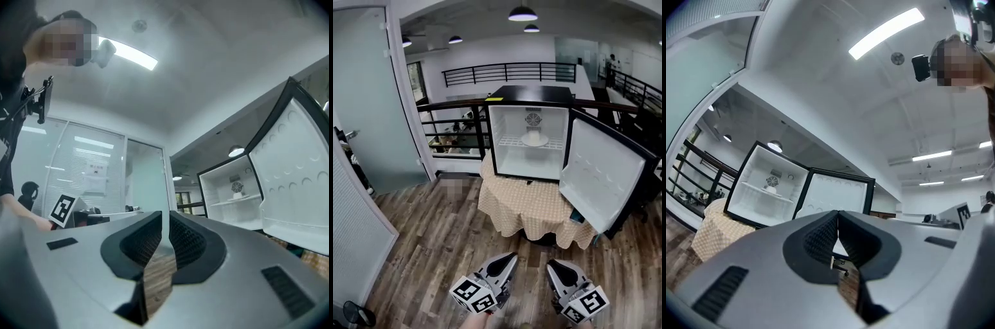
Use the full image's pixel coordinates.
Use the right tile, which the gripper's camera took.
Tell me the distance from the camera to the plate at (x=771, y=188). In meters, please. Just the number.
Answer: 0.60
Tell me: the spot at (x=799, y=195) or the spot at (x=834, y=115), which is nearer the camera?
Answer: spot at (x=799, y=195)
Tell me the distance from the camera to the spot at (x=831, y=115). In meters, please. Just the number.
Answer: 2.25
